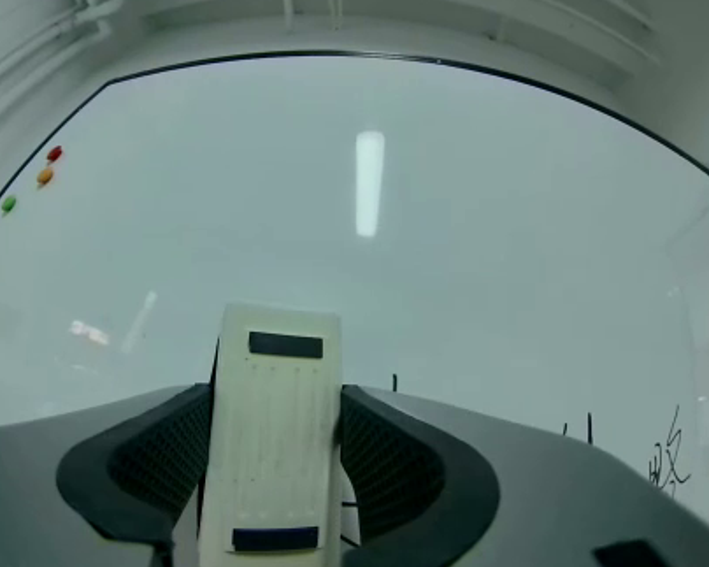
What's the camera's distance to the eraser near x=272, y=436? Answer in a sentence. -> The z-distance from the camera to the eraser near x=272, y=436 is 3.2 inches.
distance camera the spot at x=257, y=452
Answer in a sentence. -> Measured from the camera, the spot at x=257, y=452 is 3.1 inches away.
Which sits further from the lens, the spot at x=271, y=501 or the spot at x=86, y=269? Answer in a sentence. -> Of the spot at x=86, y=269 and the spot at x=271, y=501, the one with the larger depth is the spot at x=86, y=269.
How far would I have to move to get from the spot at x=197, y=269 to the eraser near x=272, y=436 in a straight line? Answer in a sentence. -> The estimated distance from the eraser near x=272, y=436 to the spot at x=197, y=269 is 4.7 inches.
